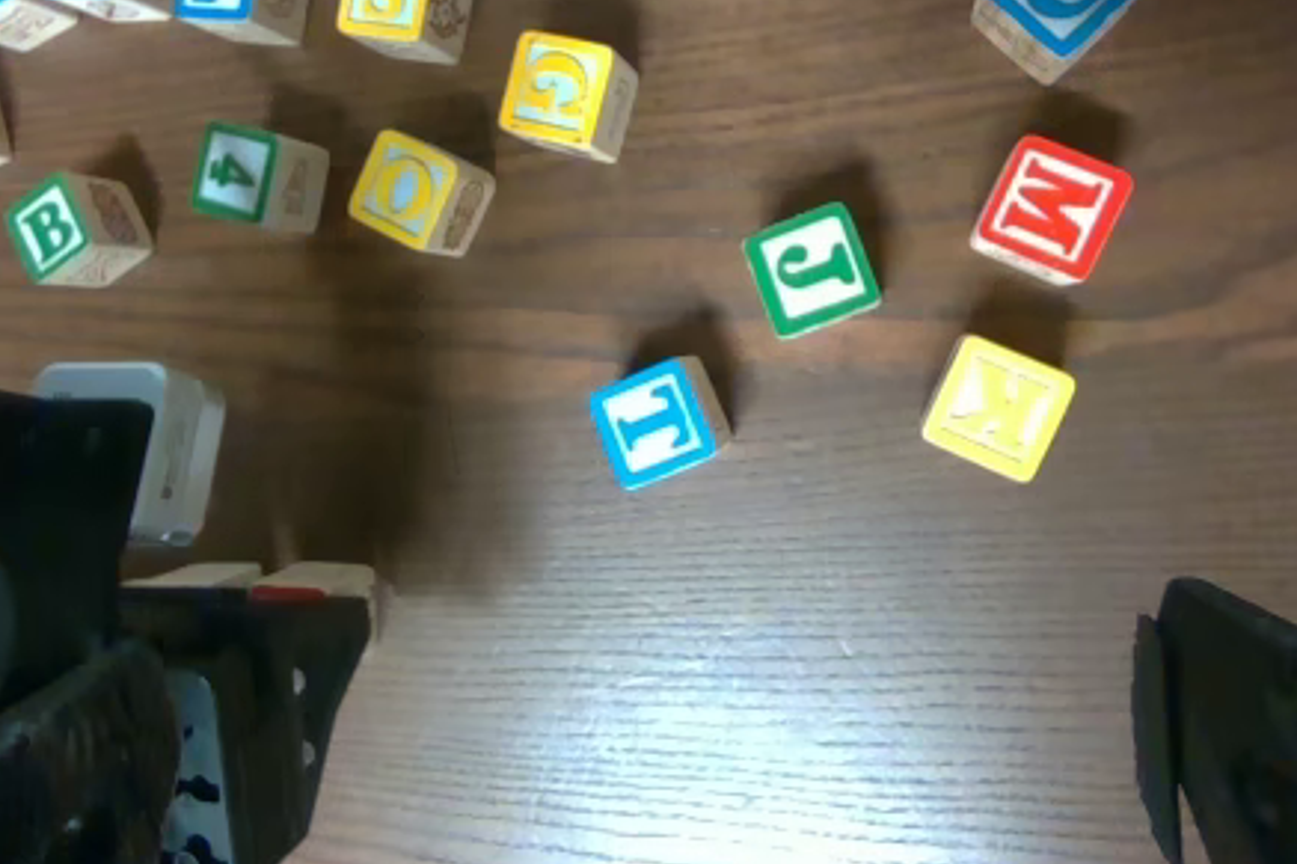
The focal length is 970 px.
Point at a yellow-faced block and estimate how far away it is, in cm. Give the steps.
Pixel: (1004, 393)
Edge pixels: (942, 383), (1056, 434)
Size in pixels = sqrt((1056 - 942)^2 + (434 - 383)^2) = 125 px
Physical size ≈ 3.1 cm
Depth = focal length * physical size / size in pixels = 970 * 3.1 / 125 = 24.1 cm
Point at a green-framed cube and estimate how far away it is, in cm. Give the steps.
Pixel: (811, 271)
Edge pixels: (761, 290), (866, 250)
Size in pixels = sqrt((866 - 761)^2 + (290 - 250)^2) = 112 px
Physical size ≈ 3.0 cm
Depth = focal length * physical size / size in pixels = 970 * 3.0 / 112 = 26.0 cm
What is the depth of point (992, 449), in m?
0.25
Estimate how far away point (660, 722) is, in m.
0.31
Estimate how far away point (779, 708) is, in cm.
29.7
